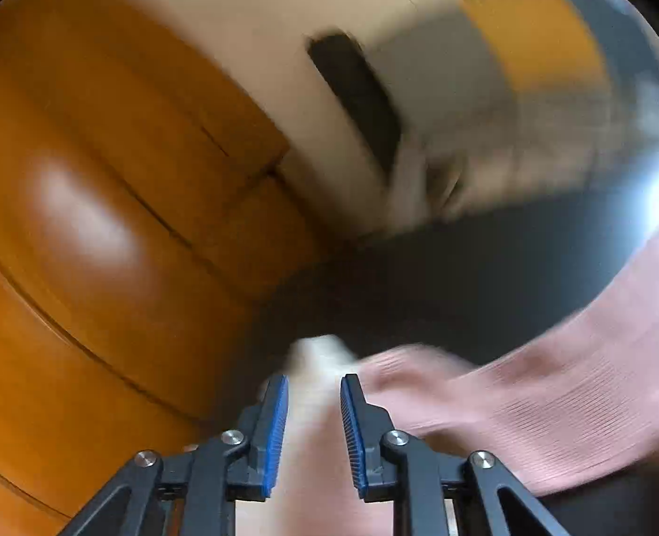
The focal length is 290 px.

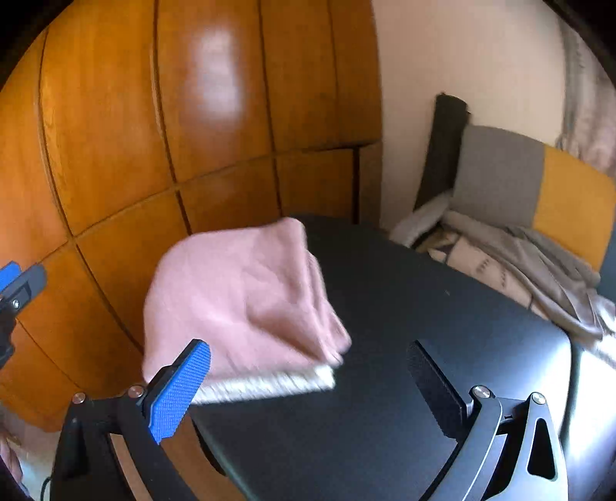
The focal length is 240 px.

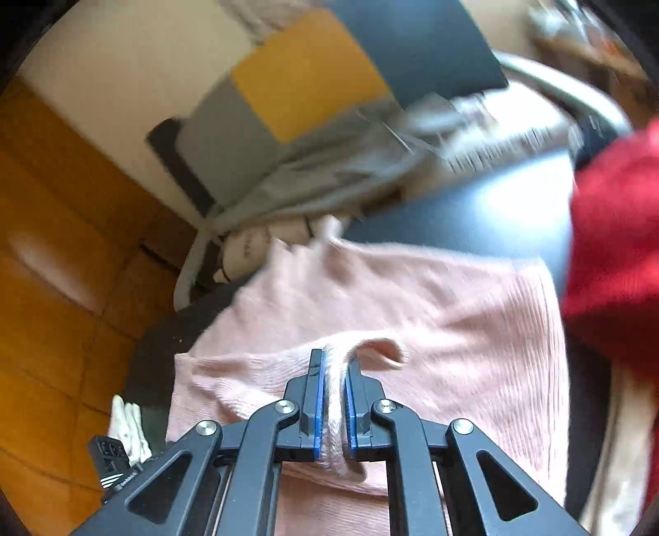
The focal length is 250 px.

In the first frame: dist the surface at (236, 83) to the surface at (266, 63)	173 millimetres
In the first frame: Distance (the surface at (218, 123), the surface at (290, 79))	313 millimetres
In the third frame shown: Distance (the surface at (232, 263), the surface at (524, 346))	734 millimetres
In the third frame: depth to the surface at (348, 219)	620 millimetres
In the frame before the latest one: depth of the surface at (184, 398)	77 millimetres
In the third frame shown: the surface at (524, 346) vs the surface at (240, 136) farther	The surface at (240, 136)
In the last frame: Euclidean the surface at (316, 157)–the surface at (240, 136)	292 millimetres
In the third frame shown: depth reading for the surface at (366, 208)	603 millimetres
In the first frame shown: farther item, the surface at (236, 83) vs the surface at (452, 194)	The surface at (236, 83)
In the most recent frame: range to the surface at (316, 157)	694 millimetres
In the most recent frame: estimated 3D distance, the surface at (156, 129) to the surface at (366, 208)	997 millimetres
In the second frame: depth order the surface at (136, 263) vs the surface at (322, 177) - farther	The surface at (322, 177)
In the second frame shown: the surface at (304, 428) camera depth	266 millimetres
